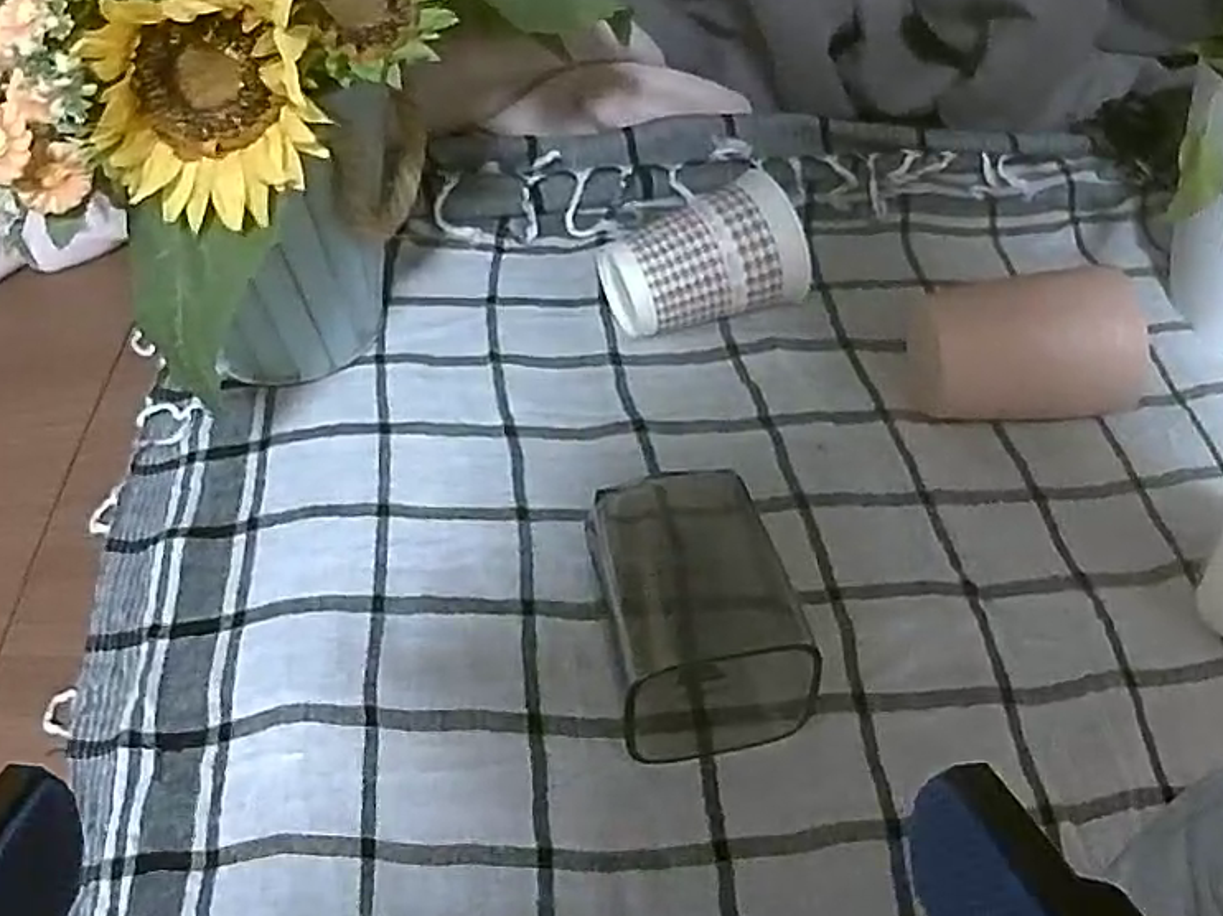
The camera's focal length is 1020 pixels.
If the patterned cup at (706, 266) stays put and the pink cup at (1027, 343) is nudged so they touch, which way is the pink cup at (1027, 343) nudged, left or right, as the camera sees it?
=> left
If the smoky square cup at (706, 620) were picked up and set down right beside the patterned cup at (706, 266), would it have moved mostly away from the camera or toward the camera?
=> away from the camera
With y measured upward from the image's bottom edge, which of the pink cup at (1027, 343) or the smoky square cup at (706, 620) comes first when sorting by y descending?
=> the pink cup
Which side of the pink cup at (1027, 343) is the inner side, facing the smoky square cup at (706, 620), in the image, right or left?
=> left
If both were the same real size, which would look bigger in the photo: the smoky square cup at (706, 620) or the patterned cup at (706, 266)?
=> the smoky square cup
